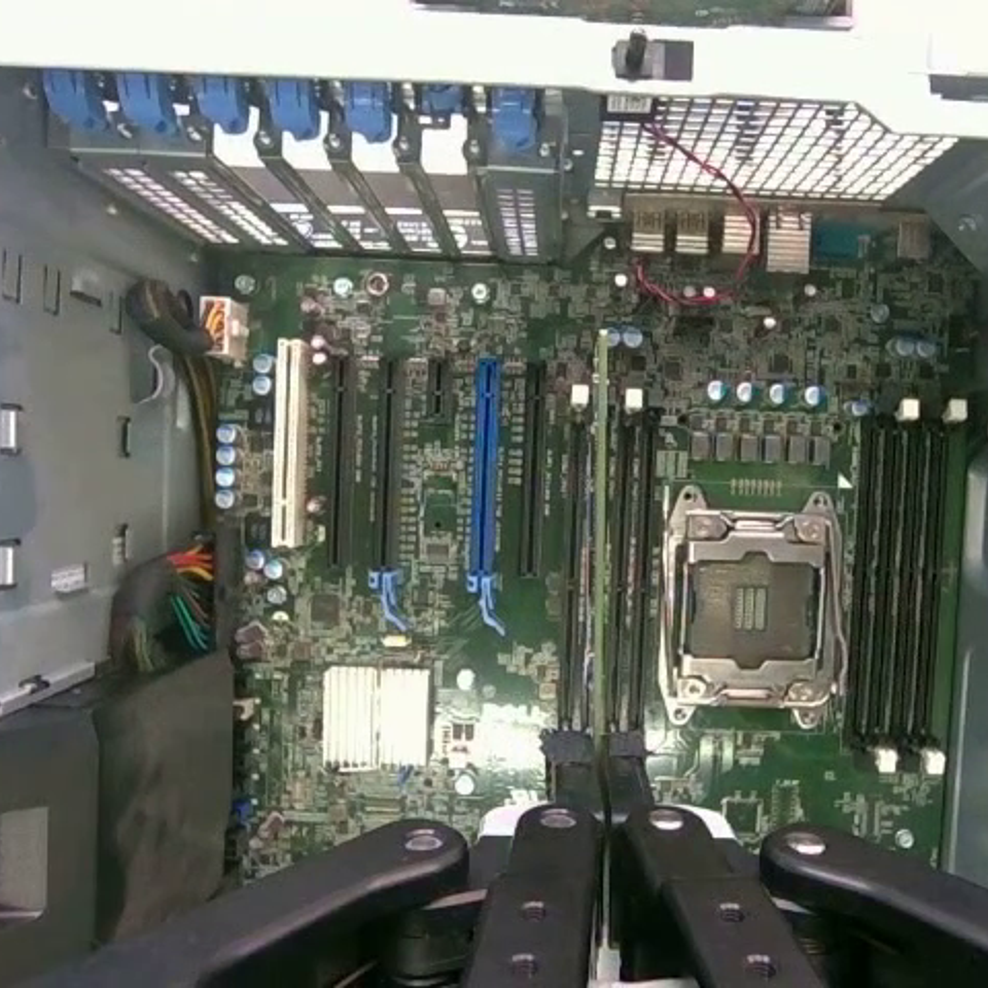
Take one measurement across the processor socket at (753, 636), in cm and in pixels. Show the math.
Physical size: about 8.3 cm
Endpoints: (751, 707), (757, 513)
Size in pixels = sqrt((757 - 751)^2 + (707 - 513)^2) = 194 px
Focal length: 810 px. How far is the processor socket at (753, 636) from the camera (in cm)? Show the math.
Depth = focal length * physical size / size in pixels = 810 * 8.3 / 194 = 34.7 cm
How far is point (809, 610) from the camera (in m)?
0.350
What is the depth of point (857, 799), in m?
0.356
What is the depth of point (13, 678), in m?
0.232
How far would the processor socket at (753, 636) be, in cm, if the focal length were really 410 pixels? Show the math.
Depth = focal length * physical size / size in pixels = 410 * 8.3 / 194 = 17.5 cm
